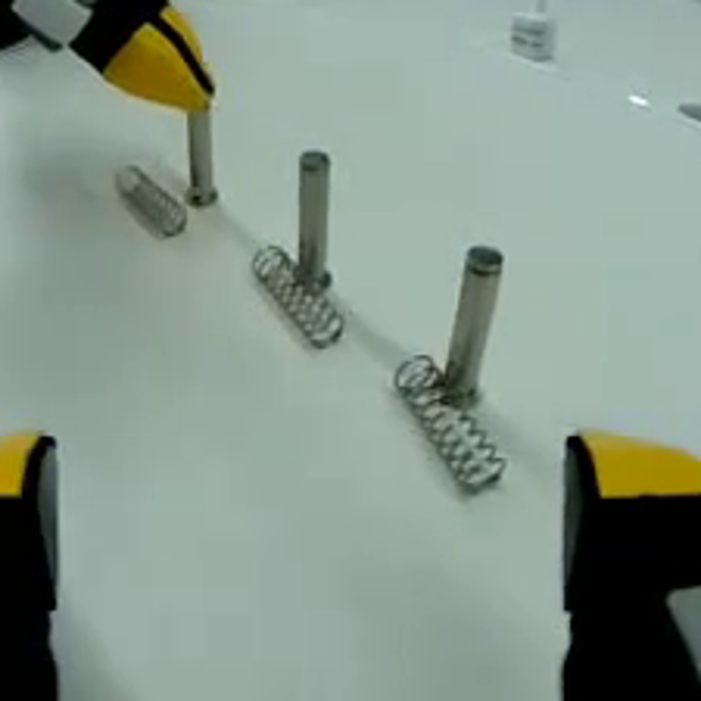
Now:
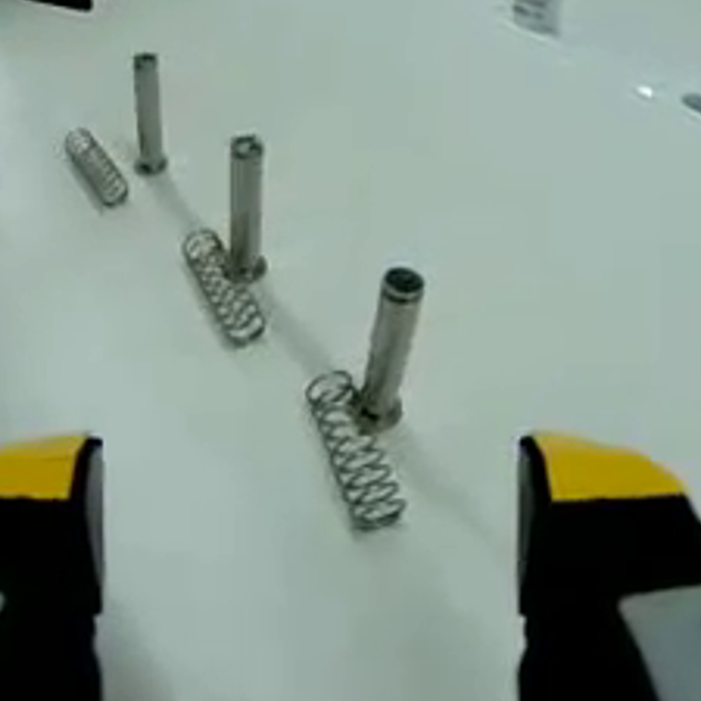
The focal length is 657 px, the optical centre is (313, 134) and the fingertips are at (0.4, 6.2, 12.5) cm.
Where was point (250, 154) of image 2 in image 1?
[319, 166]
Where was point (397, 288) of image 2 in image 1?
[480, 262]
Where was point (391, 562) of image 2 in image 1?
[491, 524]
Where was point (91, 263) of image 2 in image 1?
[160, 286]
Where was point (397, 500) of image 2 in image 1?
[497, 460]
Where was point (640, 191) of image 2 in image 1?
[652, 192]
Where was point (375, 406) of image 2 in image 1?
[458, 387]
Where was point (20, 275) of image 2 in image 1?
[89, 303]
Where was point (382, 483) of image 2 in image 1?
[481, 448]
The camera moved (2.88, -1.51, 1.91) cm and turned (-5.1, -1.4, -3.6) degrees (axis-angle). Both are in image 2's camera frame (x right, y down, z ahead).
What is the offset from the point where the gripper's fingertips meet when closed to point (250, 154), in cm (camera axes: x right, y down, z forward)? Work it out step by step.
Match in image 1: (319, 166)
Lens distortion: small
Without the rotation = (319, 166) rotated by (5.1, 1.4, 3.6) degrees = (335, 108)
Parallax in x = 335 - 250 = 85 px
Pixels from centre = 335 - 313 = 22 px
Depth = (focal length * move right - pixels from centre * move ahead) / parallax = (657 * 2.88 - 22 * 1.91) / 85 = (1892.16 - 42.02) / 85 = 1850.14 / 85 = 21.8 cm
Right of the camera = (x - centre x) * depth / focal length = (250 - 313) * 21.8 / 657 = -2.1 cm
Down from the camera = (y - centre y) * depth / focal length = (154 - 134) * 21.8 / 657 = 0.7 cm
Offset = (right, down, depth) - fingertips = (-2.1, 0.7, 21.8) - (0.4, 6.2, 12.5) = (-2.5, -5.5, 9.3) cm
If I closed now, would that point be between the fingertips? no
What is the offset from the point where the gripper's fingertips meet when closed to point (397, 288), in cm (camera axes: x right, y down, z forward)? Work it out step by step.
Match in image 1: (480, 262)
Lens distortion: small
Without the rotation = (480, 262) rotated by (5.1, 1.4, 3.6) degrees = (488, 213)
Parallax in x = 488 - 397 = 91 px
Pixels from centre = 488 - 313 = 175 px
Depth = (focal length * move right - pixels from centre * move ahead) / parallax = (657 * 2.88 - 175 * 1.91) / 91 = (1892.16 - 334.25) / 91 = 1557.91 / 91 = 17.1 cm
Right of the camera = (x - centre x) * depth / focal length = (397 - 313) * 17.1 / 657 = 2.2 cm
Down from the camera = (y - centre y) * depth / focal length = (288 - 134) * 17.1 / 657 = 4.0 cm
Offset = (right, down, depth) - fingertips = (2.2, 4.0, 17.1) - (0.4, 6.2, 12.5) = (1.8, -2.2, 4.6) cm
If I closed now, would that point be between the fingertips? no
